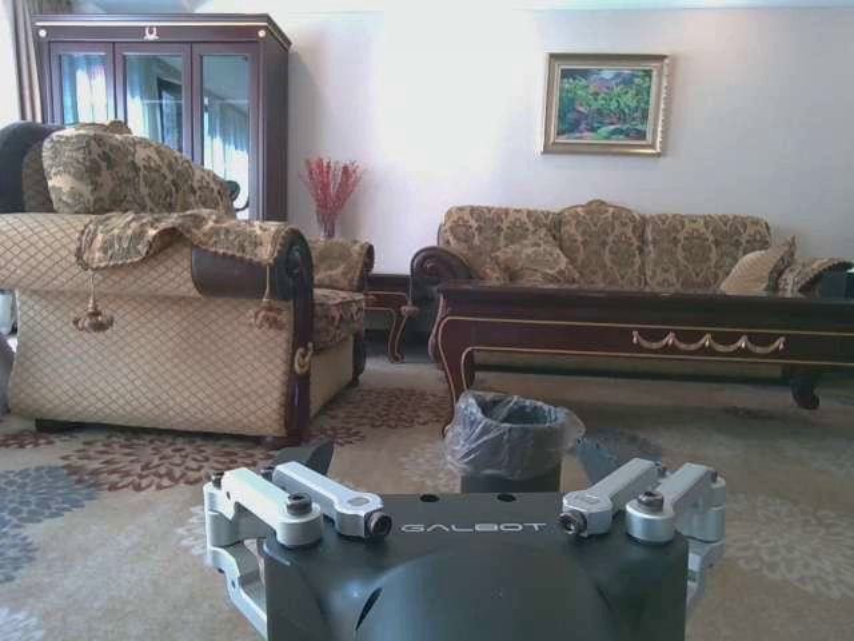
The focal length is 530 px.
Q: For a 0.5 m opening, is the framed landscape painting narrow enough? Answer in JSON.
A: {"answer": false}
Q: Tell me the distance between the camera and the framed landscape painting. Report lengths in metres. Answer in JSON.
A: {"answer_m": 3.48}
